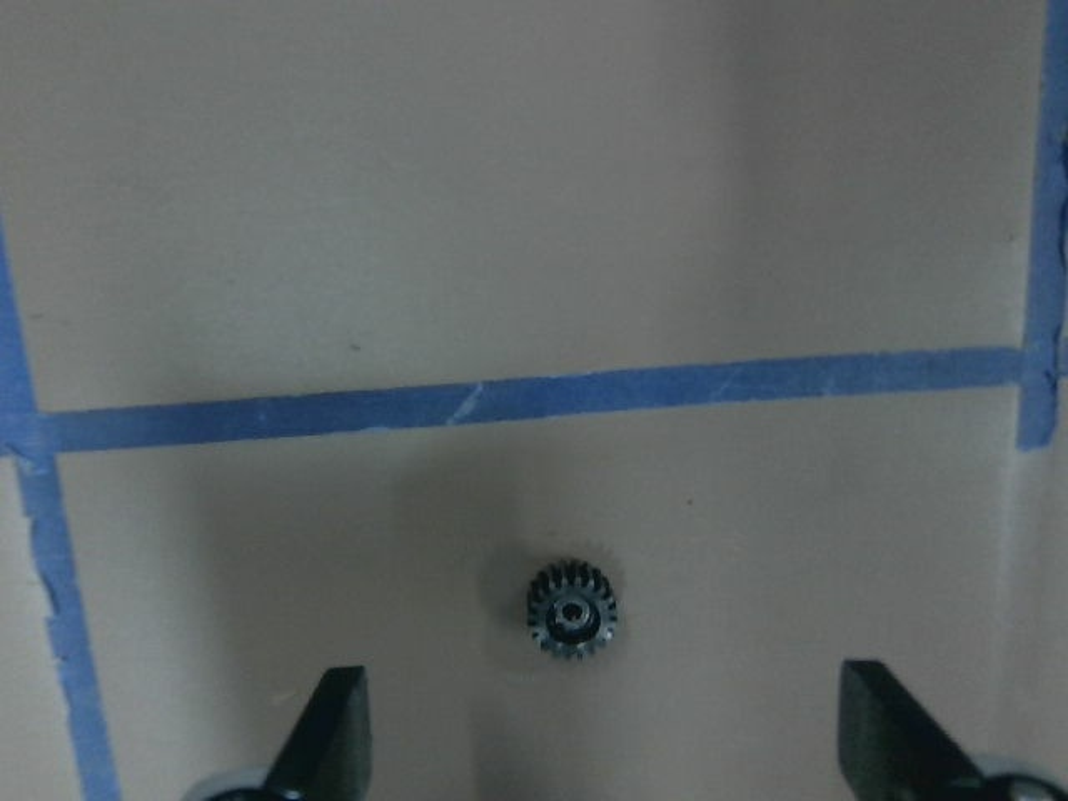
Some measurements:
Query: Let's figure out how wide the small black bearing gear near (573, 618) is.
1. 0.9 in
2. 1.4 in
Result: 1
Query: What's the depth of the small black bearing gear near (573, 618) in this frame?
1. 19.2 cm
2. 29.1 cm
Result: 1
